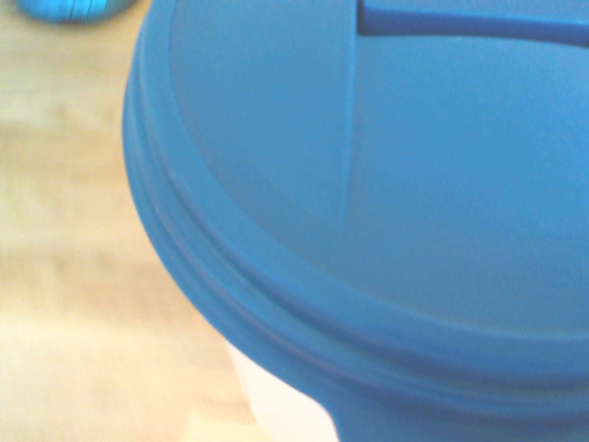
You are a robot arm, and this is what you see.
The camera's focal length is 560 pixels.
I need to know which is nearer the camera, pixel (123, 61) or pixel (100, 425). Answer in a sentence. Between pixel (123, 61) and pixel (100, 425), the one closer to the camera is pixel (100, 425).
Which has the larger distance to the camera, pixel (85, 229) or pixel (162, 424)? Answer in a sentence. Measured from the camera, the farther of pixel (85, 229) and pixel (162, 424) is pixel (85, 229).
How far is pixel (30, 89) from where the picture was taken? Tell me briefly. The photo places pixel (30, 89) at a depth of 41.5 centimeters.
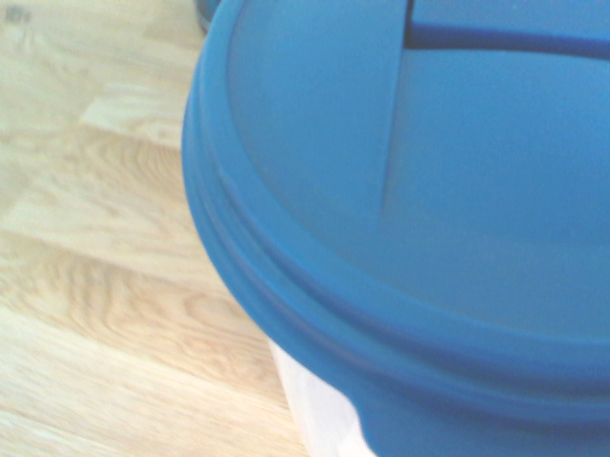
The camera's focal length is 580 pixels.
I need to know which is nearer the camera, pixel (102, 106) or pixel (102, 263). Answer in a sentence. Between pixel (102, 106) and pixel (102, 263), the one closer to the camera is pixel (102, 263).
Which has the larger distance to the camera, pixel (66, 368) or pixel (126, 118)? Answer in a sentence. Measured from the camera, the farther of pixel (66, 368) and pixel (126, 118) is pixel (126, 118).
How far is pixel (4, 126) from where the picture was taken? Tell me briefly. The photo places pixel (4, 126) at a depth of 41.7 centimeters.
